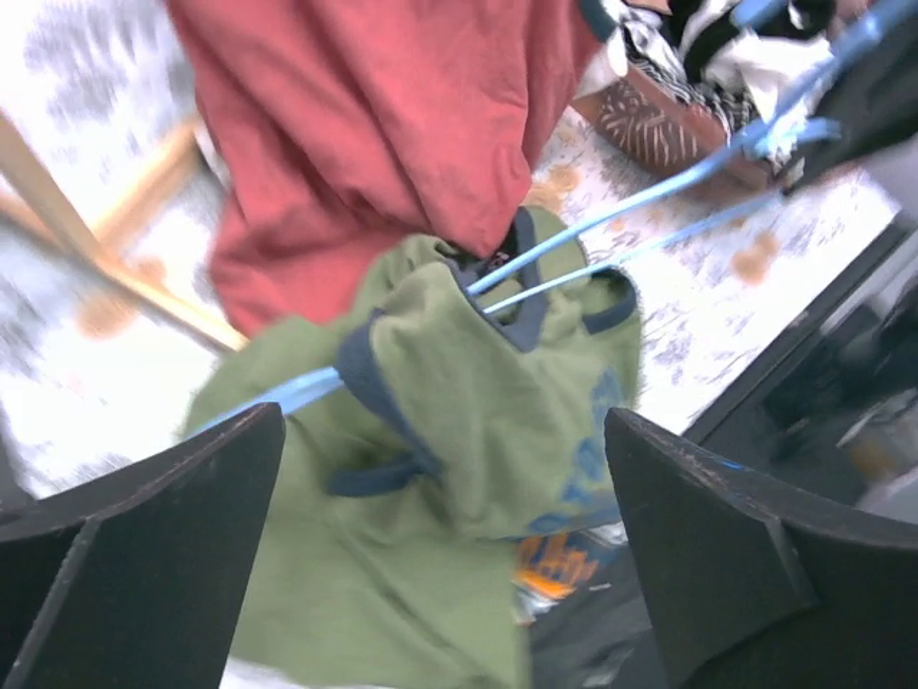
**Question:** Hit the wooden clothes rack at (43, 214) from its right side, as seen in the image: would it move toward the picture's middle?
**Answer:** no

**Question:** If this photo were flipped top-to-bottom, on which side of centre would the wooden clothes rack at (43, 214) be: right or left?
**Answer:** left

